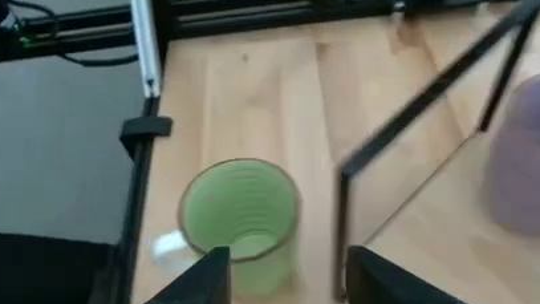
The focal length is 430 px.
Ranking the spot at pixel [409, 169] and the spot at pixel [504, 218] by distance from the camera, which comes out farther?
The spot at pixel [409, 169]
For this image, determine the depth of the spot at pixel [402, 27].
Around 57.7 centimetres
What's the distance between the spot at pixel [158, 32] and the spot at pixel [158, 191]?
Around 24.5 centimetres
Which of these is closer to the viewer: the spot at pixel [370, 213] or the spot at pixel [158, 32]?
The spot at pixel [370, 213]
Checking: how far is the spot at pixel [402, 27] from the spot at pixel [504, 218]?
Around 32.1 centimetres
